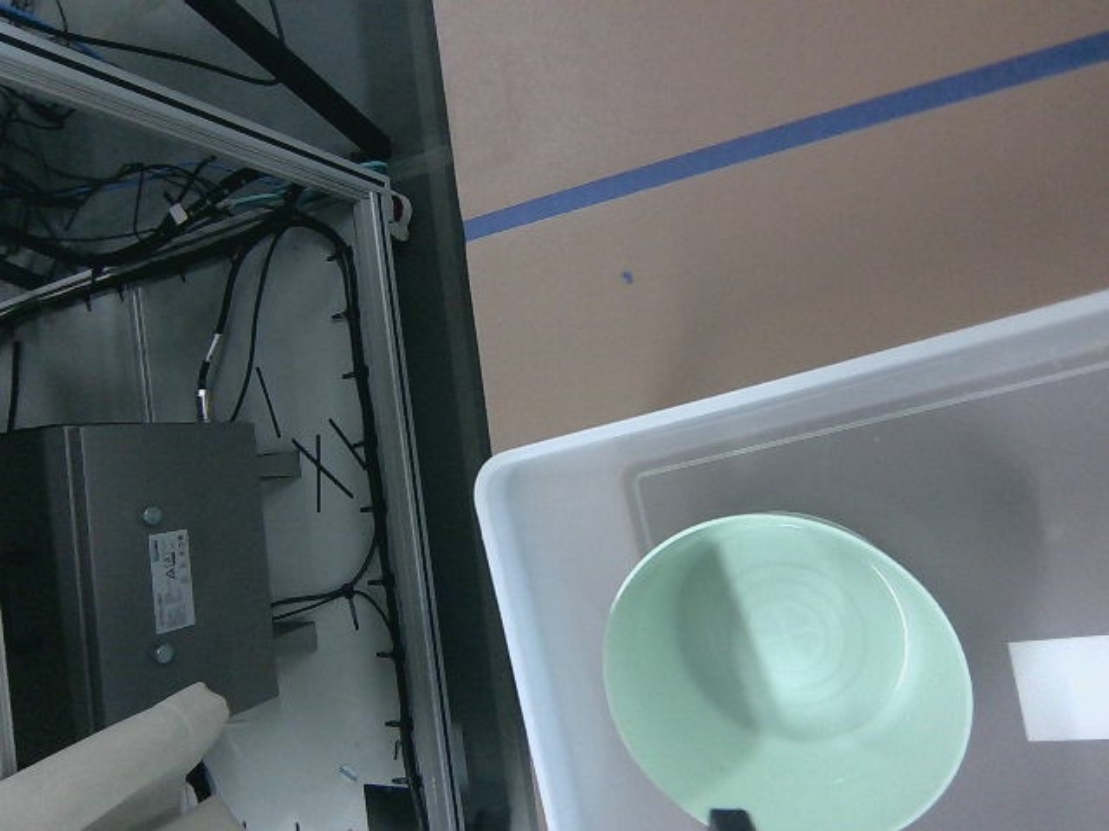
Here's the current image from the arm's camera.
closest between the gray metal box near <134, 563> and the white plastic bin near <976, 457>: the white plastic bin
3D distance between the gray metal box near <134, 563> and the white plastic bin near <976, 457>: 1051 mm
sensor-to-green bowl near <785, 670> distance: 318 mm
